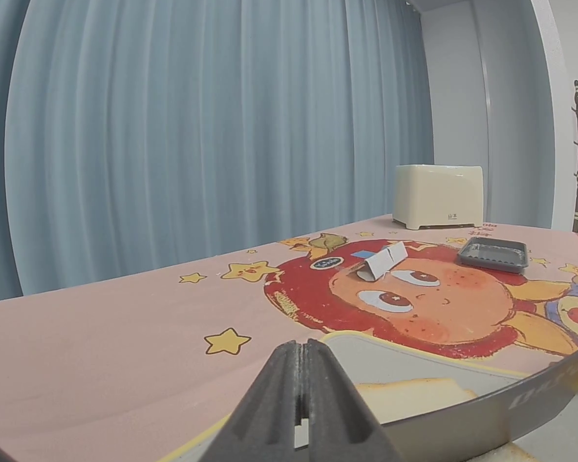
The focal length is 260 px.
**What margin of depth does the spot at x=187, y=130 have over the spot at x=80, y=87 in inches? Roughly is fine. Return JSON.**
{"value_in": 11}

**Depth to the spot at x=85, y=40, please. Use inches. Roughly is fine. Return JSON.**
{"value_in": 20}

**How far off is the spot at x=192, y=342 from the spot at x=85, y=40 in inches? Roughly is fine. Return JSON.**
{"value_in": 36}

**From the camera's point of view, is the spot at x=460, y=175 more than 10 in away? Return JSON.**
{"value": true}

**Can you tell how much farther the camera is from the spot at x=413, y=10 than from the spot at x=71, y=166 in inches? Roughly is fine. Return JSON.**
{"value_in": 57}

**Tell me the distance from the viewpoint to the spot at x=192, y=342. Use inches. Roughly is fine. Return JSON.**
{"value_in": 8}

